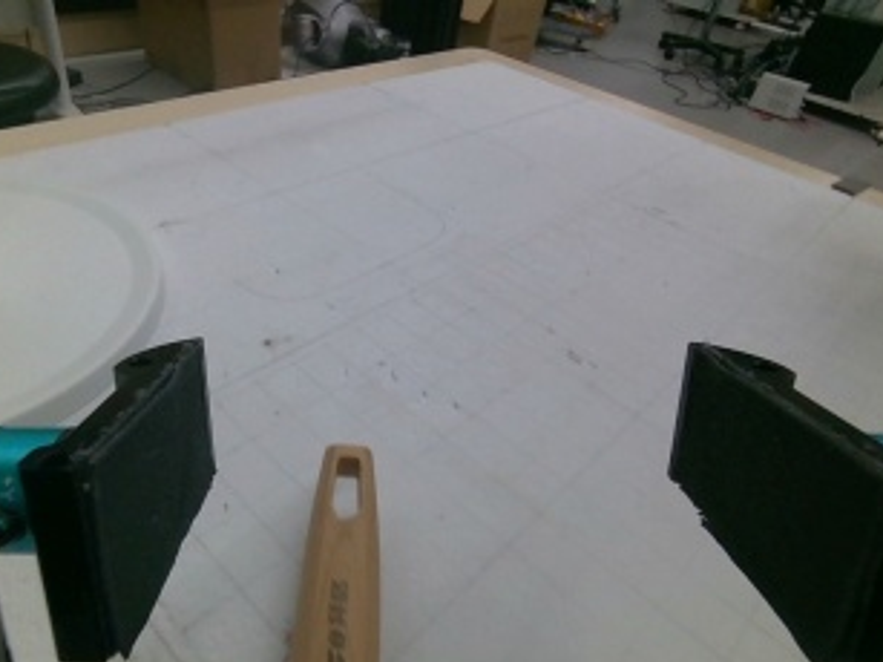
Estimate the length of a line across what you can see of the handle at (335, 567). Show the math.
Physical size: about 2.2 cm
Edges: (303, 567), (378, 567)
Size in pixels = 378 - 303 = 75 px
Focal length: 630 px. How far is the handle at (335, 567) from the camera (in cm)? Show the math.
Distance = focal length * physical size / size in pixels = 630 * 2.2 / 75 = 18.5 cm
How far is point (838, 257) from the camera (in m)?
0.42
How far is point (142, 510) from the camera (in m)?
0.07
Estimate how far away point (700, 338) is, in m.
0.33
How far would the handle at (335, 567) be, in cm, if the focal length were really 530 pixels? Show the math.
Distance = focal length * physical size / size in pixels = 530 * 2.2 / 75 = 15.5 cm
